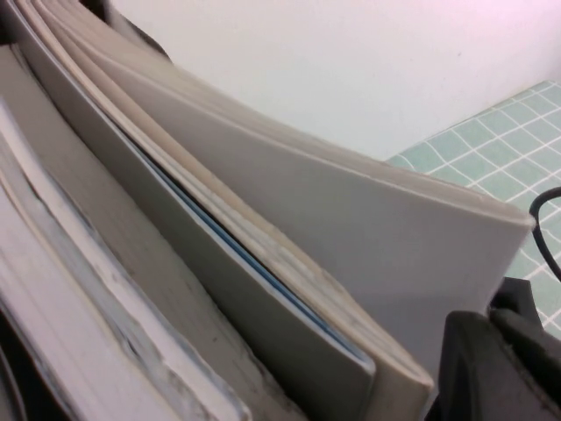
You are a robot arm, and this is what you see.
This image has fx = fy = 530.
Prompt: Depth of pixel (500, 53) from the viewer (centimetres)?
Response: 62.4

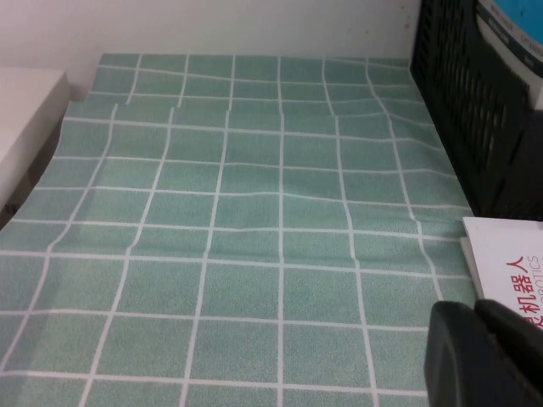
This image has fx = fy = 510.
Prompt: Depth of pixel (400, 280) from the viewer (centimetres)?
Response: 32.8

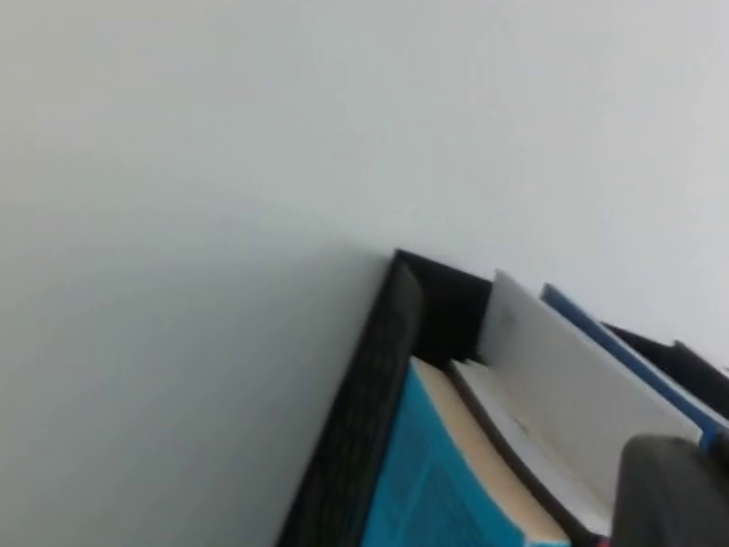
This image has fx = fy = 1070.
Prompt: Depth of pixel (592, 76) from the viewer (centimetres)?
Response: 61.3

